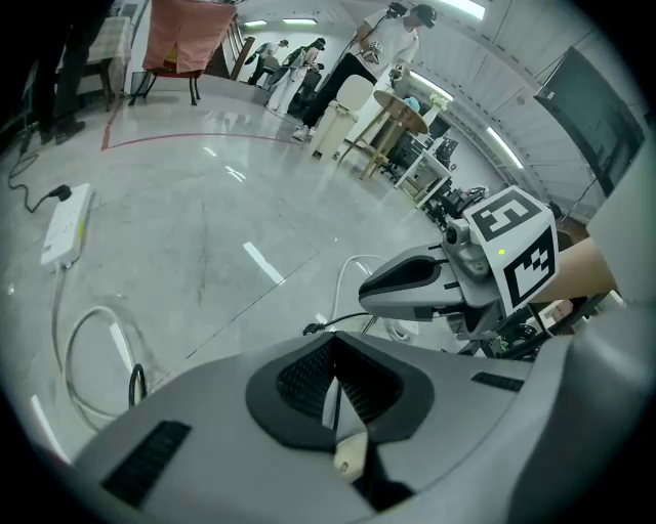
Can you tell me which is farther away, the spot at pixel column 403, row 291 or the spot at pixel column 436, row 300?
spot at pixel column 403, row 291

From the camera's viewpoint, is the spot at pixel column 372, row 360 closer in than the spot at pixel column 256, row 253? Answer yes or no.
yes

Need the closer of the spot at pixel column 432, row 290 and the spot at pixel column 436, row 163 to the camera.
spot at pixel column 432, row 290

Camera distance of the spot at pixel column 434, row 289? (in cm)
12.4

